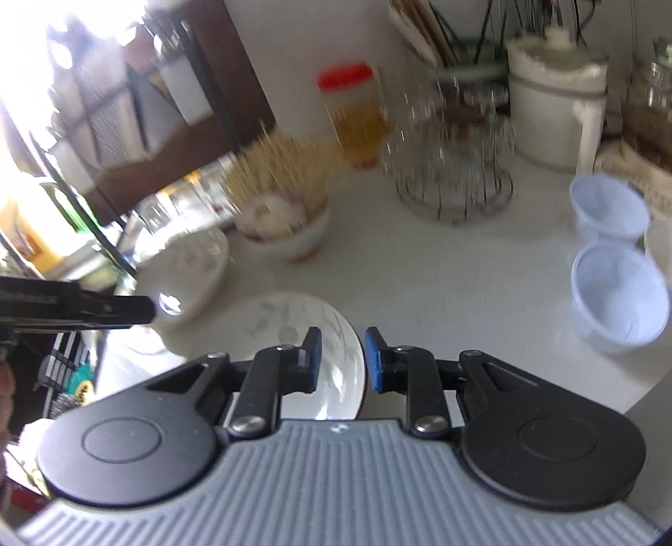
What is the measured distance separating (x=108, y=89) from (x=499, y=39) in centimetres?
66.0

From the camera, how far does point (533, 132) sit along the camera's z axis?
383mm

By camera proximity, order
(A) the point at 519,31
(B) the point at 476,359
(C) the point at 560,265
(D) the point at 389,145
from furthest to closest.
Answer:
(A) the point at 519,31 → (D) the point at 389,145 → (C) the point at 560,265 → (B) the point at 476,359

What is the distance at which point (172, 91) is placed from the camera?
33.7 centimetres

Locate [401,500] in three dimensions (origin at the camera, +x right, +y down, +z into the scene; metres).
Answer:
(0.009, 0.037, 0.037)

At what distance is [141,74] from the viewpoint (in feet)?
0.996

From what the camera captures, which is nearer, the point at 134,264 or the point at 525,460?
the point at 525,460

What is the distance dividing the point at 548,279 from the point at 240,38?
581mm

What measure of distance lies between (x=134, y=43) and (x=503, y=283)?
56.2cm

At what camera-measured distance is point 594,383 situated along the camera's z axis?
0.641ft

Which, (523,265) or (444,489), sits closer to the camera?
(444,489)

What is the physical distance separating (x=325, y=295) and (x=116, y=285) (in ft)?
1.497

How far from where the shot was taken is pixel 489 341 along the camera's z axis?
26.3 centimetres

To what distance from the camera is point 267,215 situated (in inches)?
13.18

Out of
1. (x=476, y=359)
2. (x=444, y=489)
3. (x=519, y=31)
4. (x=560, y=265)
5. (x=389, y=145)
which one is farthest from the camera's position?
(x=519, y=31)

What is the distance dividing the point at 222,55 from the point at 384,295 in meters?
0.435

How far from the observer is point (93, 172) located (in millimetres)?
361

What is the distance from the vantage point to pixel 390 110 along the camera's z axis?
0.345m

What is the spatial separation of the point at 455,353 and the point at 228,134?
16.23 inches

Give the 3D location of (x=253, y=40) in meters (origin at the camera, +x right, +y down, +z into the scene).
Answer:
(-0.149, -0.376, 0.424)

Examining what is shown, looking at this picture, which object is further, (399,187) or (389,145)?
(399,187)

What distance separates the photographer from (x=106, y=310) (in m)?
0.140

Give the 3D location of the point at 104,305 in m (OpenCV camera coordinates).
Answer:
(-0.136, 0.026, 0.140)
